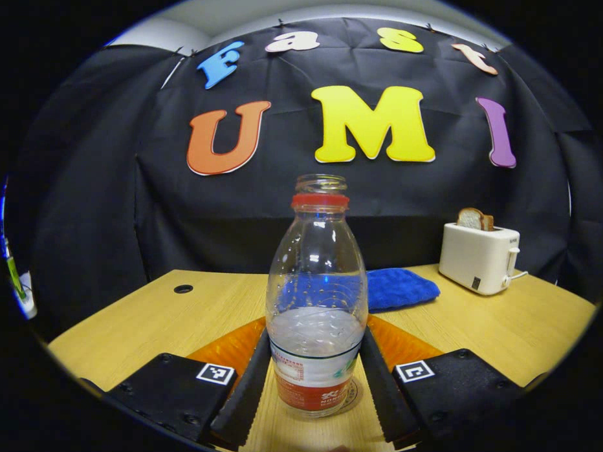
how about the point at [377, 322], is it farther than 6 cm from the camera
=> Yes
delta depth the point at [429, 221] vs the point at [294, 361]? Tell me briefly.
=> Around 39.6 cm deeper.
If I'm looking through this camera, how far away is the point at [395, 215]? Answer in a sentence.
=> It's about 47.8 cm away.
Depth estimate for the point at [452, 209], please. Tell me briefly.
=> Depth: 46.6 cm.
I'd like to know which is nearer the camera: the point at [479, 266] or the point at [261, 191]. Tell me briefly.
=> the point at [479, 266]
